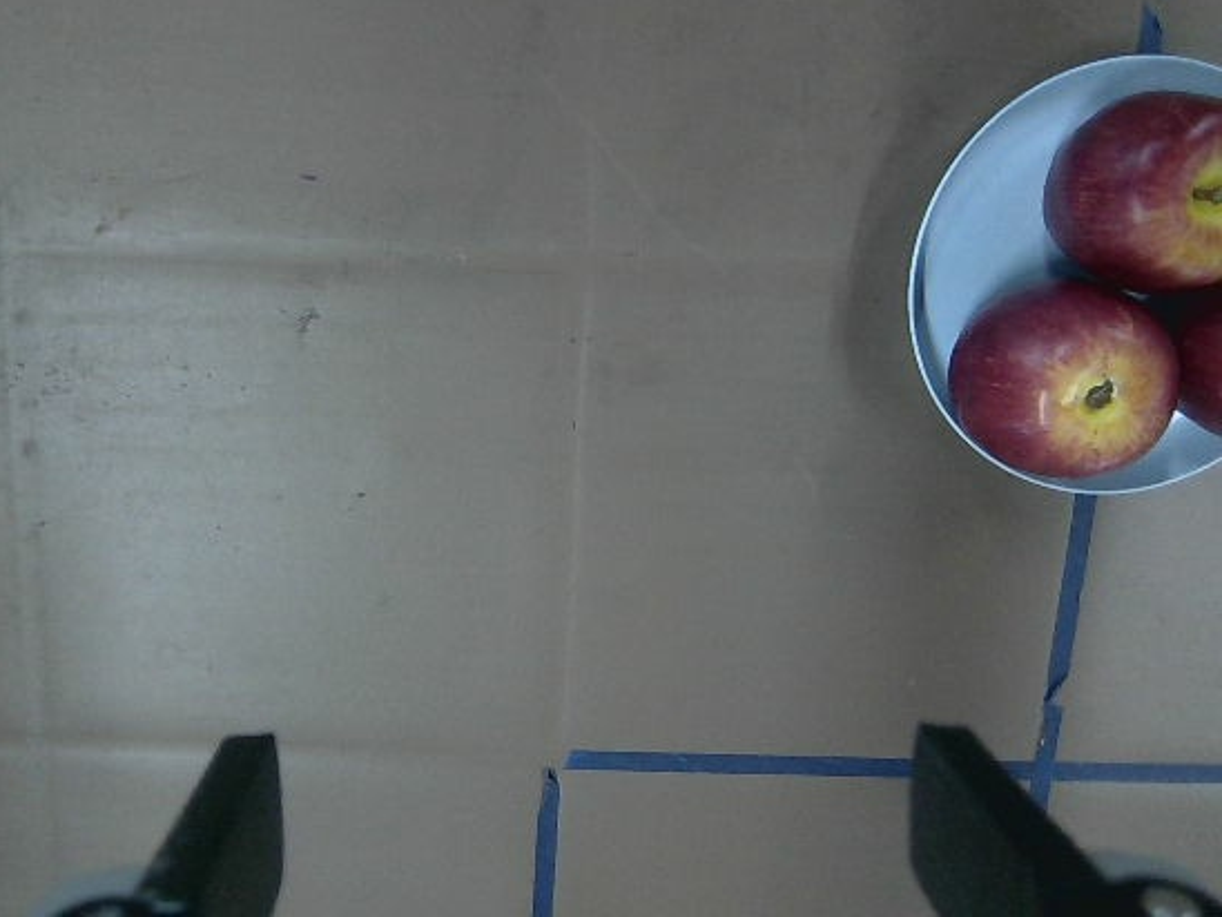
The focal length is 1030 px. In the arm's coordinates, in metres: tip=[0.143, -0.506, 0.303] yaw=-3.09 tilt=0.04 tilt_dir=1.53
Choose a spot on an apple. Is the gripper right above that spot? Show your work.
Apple: pixel (1067, 369)
Where the gripper would land: (545, 419)
Gap right in the image ≈ 0.196 m
Gap up in the image ≈ 0.027 m
Image right, in the arm's axes = (cos(yaw), sin(yaw)) = (cos(-3.09), sin(-3.09)) = (-0.999, -0.052)
Image up, in the arm's axes = (-sin(yaw), cos(yaw)) = (0.052, -0.999)
Move = gap right × image right + gap up × image up = 0.196 × (-0.999, -0.052) + 0.027 × (0.052, -0.999) = (-0.194, -0.037) m
Goal = tip + move = (0.143, -0.506) + (-0.194, -0.037) = (-0.051, -0.543) m
Length of the move = √((-0.194)² + (-0.037)²) = 0.197 m
Lined up (within 0.02 m)? 0.197 ≥ 0.02, so no
